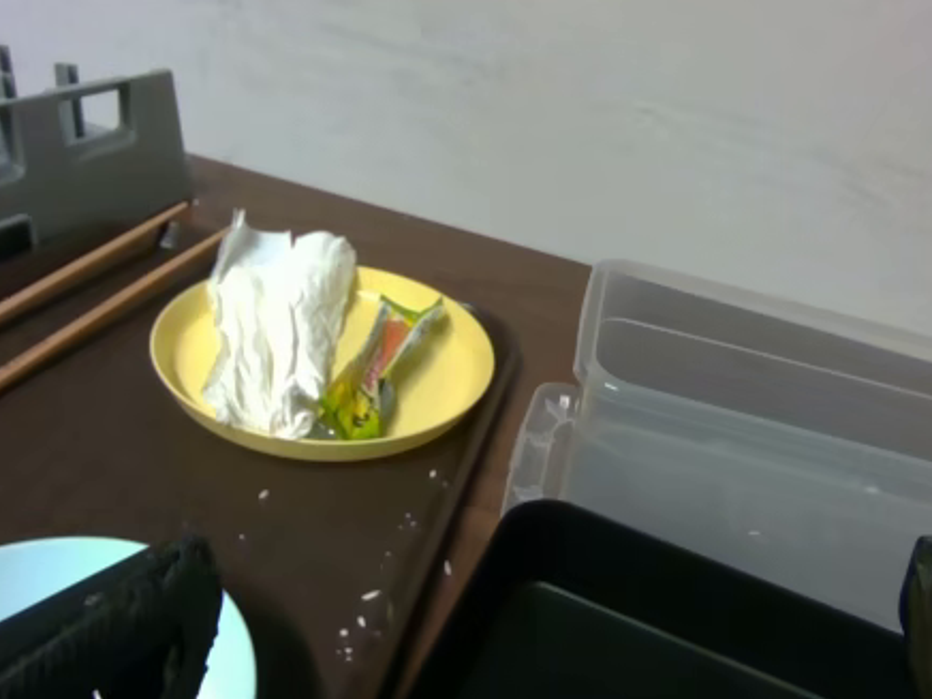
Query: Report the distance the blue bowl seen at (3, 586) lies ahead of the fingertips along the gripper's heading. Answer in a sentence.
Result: In the gripper's forward direction, the gap from the tips to the blue bowl seen at (3, 586) measures 86 mm.
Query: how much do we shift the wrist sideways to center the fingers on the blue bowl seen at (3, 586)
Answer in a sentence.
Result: To line the gripper up with the blue bowl seen at (3, 586), it needs to move 168 mm left.
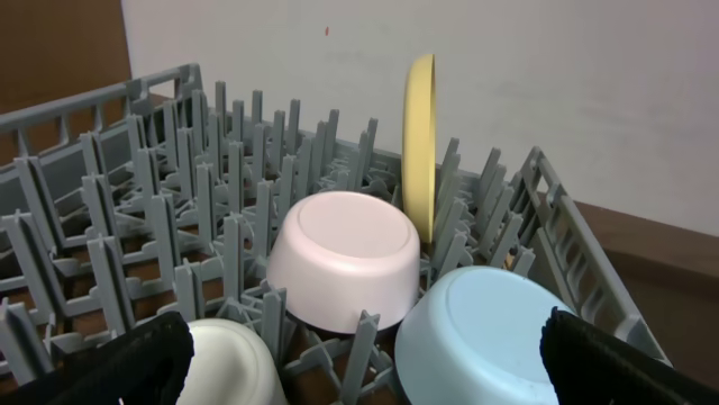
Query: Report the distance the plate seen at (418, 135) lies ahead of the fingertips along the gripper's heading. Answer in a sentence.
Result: In the gripper's forward direction, the gap from the tips to the plate measures 206 mm.
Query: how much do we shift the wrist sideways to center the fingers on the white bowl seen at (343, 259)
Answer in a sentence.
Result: To line the gripper up with the white bowl seen at (343, 259), it needs to move 11 mm left.
